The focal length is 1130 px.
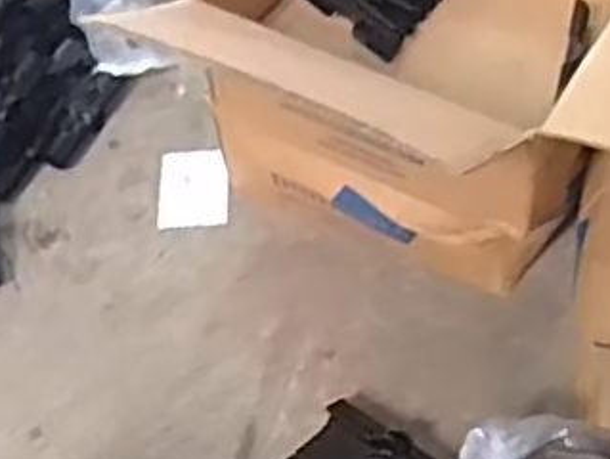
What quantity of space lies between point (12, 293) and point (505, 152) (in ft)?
1.69

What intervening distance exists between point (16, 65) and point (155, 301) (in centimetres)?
30.3

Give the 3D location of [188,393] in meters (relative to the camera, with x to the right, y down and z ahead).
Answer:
(-0.101, 0.143, 1.002)

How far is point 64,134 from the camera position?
3.921 ft

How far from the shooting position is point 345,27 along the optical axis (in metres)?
1.01

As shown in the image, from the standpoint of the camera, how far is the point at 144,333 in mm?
1050

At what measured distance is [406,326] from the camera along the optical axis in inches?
40.87

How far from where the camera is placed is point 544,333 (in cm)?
101.5

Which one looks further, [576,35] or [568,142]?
[576,35]

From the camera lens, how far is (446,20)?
99.5 centimetres

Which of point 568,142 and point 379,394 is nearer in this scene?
point 568,142

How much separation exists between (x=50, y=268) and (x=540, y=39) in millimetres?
506

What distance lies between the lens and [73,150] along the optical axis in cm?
119.1

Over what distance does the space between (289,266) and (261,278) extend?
0.03 metres

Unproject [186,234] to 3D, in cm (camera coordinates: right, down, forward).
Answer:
(-11.4, 0.5, 111.8)

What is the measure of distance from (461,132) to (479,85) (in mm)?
212

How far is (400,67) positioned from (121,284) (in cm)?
33.6

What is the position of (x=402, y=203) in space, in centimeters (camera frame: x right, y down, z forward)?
(8.3, -2.2, 96.4)

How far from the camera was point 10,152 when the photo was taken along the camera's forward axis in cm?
116.8

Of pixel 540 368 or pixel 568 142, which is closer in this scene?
pixel 568 142

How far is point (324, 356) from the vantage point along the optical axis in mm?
1002
